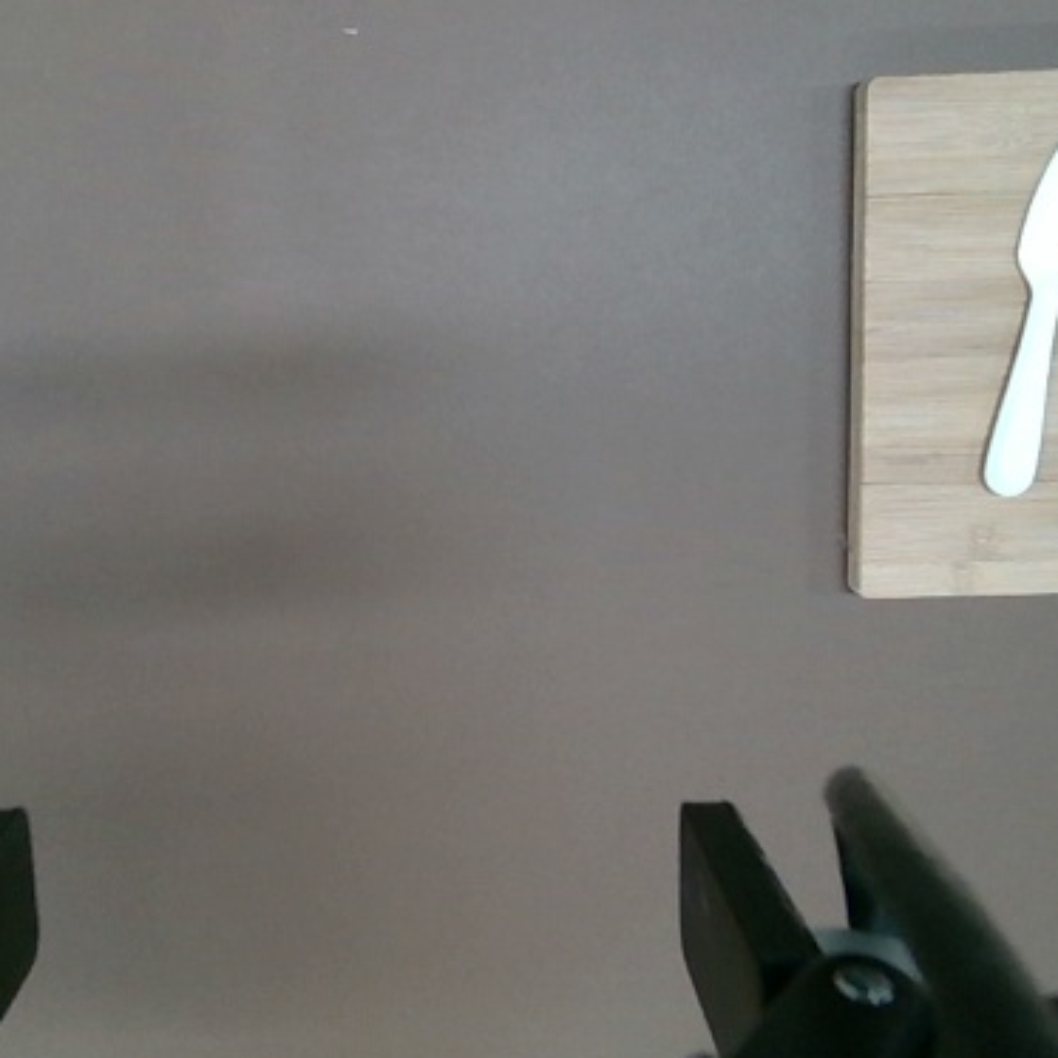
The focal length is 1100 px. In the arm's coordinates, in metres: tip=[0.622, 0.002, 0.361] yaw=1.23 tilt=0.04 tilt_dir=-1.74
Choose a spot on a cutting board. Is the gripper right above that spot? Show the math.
Cutting board: at (928, 336)
Where the gripper would land: (429, 453)
Offset right in the image ≈ 0.231 m
Offset up in the image ≈ 0.053 m
Image right, in the arm's axes = (cos(yaw), sin(yaw)) = (cos(1.23), sin(1.23)) = (0.334, 0.942)
Image up, in the arm's axes = (-sin(yaw), cos(yaw)) = (-0.942, 0.334)
Move = offset right · image right + offset up · image up = 0.231 · (0.334, 0.942) + 0.053 · (-0.942, 0.334) = (0.027, 0.235) m
New position = tip + move = (0.622, 0.002) + (0.027, 0.235) = (0.649, 0.237) m
Length of the move = √(0.027² + 0.235²) = 0.237 m
Lined up (within 0.02 m)? 0.237 ≥ 0.02, so no
